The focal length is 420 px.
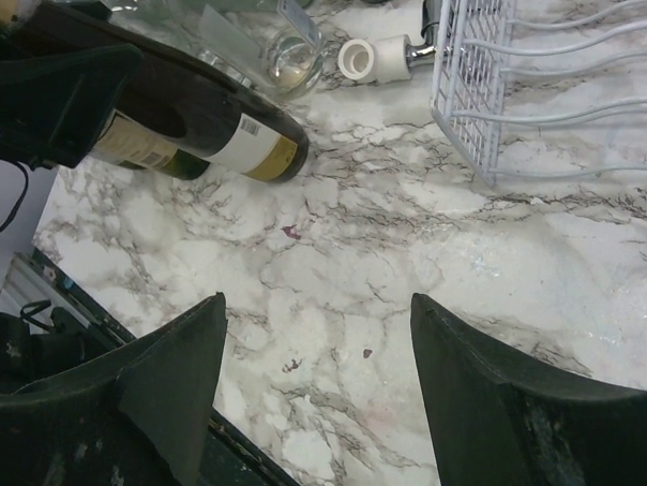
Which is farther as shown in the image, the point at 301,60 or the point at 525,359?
the point at 301,60

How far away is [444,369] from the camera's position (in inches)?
4.05

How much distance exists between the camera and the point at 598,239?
0.29m

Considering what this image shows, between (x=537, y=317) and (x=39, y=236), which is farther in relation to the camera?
(x=39, y=236)

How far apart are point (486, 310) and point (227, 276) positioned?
0.921 feet

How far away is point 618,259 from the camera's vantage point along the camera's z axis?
28.4 centimetres

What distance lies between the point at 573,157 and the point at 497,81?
0.08 metres

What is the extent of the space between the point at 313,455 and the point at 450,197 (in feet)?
0.86

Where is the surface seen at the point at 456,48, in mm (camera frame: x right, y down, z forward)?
(75, -109, 236)

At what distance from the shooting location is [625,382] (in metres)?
0.27

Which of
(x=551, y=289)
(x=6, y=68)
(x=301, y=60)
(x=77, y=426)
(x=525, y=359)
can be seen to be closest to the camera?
(x=77, y=426)

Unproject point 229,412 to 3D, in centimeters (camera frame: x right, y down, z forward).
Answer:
(-9.9, 17.9, 44.1)

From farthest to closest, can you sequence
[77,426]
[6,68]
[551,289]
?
[551,289] → [6,68] → [77,426]

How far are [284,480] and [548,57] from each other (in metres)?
0.44

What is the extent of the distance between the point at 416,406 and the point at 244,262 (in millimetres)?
234

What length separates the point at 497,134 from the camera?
34.1cm

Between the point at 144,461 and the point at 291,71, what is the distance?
17.34 inches

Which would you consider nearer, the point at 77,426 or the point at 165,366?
the point at 77,426

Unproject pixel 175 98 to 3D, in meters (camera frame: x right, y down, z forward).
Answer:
(-0.110, -0.108, 0.315)

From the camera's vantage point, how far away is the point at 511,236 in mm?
324

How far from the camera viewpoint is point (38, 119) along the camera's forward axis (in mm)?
253

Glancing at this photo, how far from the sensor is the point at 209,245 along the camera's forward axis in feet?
1.64

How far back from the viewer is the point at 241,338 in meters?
0.45
